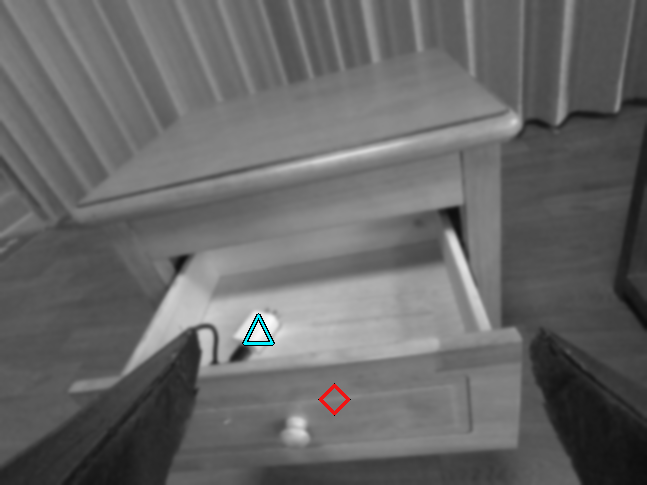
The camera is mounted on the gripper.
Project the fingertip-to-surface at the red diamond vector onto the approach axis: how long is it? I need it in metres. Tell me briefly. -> Approx. 0.139 meters.
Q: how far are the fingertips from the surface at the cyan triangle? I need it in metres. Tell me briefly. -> Around 0.392 meters, I'd say.
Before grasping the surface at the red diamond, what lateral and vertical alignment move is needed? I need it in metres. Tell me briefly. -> Roughly 0.001 meters to the left and 0.194 meters down.
